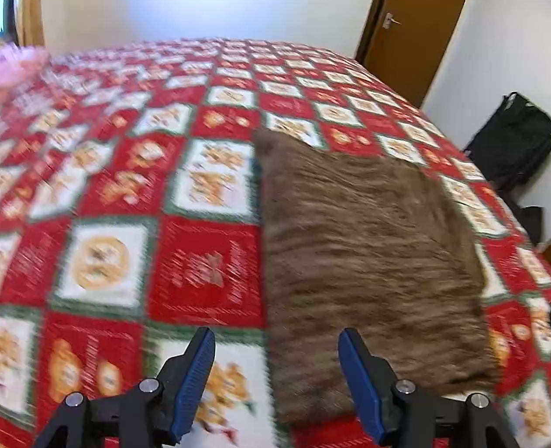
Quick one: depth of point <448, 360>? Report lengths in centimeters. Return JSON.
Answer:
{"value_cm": 15.4}
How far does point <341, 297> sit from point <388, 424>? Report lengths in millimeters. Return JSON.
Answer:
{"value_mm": 116}
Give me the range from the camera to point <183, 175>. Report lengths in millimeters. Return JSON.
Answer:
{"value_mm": 272}
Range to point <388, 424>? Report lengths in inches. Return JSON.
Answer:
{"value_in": 2.2}
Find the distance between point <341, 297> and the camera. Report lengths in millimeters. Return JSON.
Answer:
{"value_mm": 170}
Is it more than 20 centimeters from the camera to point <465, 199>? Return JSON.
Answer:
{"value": true}
